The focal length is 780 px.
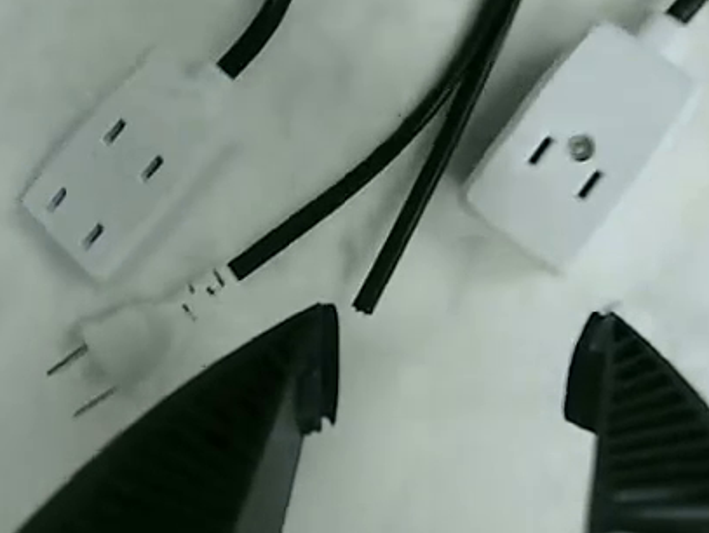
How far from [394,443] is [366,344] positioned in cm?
2.5

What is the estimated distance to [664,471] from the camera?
9.3cm

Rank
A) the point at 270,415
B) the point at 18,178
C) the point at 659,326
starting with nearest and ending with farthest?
the point at 270,415, the point at 659,326, the point at 18,178

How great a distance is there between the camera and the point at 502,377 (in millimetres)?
183

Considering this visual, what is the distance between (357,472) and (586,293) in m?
0.07

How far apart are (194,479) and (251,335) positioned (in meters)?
0.10

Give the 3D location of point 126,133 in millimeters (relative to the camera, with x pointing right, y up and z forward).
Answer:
(-56, 33, 196)

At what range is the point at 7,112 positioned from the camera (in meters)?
0.20

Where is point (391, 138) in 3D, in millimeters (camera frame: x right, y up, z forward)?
(8, 30, 180)

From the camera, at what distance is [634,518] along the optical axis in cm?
8.6

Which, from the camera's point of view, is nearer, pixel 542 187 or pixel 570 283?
pixel 542 187

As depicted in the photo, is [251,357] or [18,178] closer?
[251,357]

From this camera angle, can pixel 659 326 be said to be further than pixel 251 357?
Yes

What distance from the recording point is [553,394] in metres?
0.18

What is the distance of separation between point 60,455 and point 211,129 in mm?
92

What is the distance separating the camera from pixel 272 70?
187 millimetres

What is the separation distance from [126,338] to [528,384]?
0.10 metres

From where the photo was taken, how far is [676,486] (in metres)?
0.09

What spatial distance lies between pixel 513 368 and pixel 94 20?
132 mm

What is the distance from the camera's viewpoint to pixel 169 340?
198 mm

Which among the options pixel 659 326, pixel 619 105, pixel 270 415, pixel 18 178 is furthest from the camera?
pixel 18 178

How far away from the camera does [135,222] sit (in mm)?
198

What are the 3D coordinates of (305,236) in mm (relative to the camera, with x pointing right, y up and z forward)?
(-12, 7, 190)
